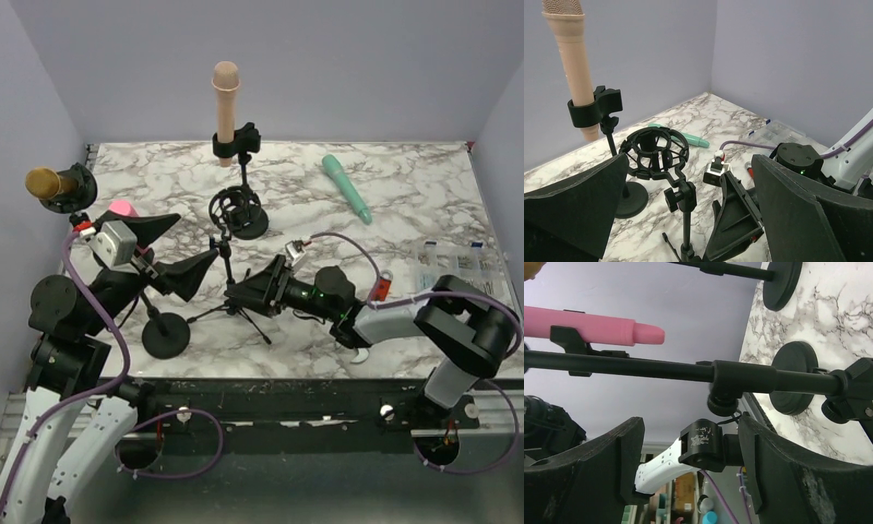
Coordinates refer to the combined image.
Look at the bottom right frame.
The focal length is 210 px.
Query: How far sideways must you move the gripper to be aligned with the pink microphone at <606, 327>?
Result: About 9.9 cm to the left.
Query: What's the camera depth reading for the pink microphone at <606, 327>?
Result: 24.1 cm or so.
